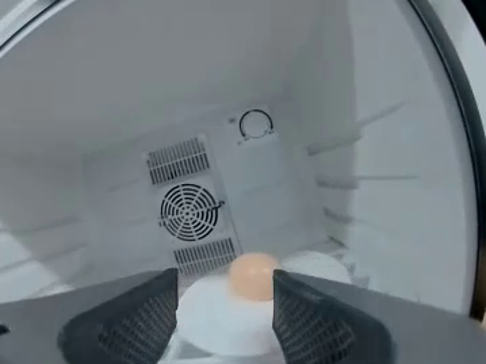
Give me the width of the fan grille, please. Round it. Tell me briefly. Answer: The physical width of the fan grille comes out to 8 cm.
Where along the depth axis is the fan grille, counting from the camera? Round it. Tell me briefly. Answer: From the viewpoint of this photo, the fan grille is 28 cm away.
